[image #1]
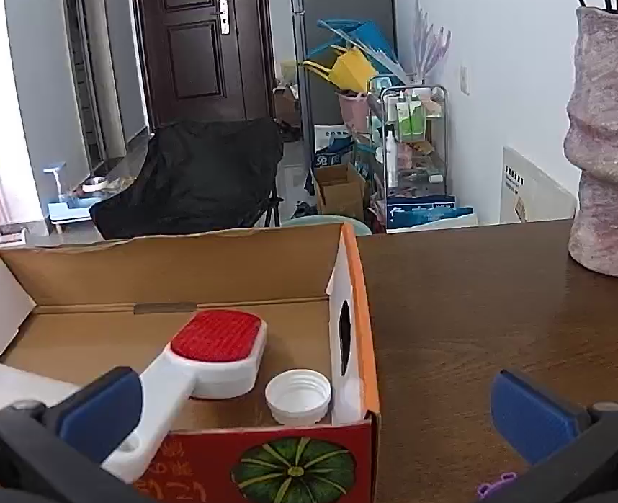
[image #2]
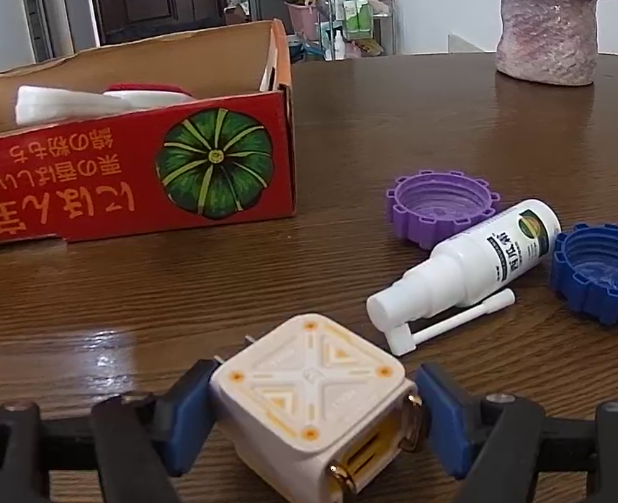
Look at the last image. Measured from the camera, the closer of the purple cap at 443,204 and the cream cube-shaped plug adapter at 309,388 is the cream cube-shaped plug adapter.
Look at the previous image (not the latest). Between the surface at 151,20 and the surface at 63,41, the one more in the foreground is the surface at 63,41.
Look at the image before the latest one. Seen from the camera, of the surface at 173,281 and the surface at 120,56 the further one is the surface at 120,56.
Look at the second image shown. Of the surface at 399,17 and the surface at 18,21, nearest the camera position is the surface at 399,17.
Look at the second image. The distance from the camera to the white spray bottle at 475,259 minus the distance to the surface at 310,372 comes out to 7 centimetres.
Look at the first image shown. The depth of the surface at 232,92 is 450 centimetres.
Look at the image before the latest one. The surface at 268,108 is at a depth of 456 centimetres.
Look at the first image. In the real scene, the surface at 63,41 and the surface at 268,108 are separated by 201 centimetres, point to point.
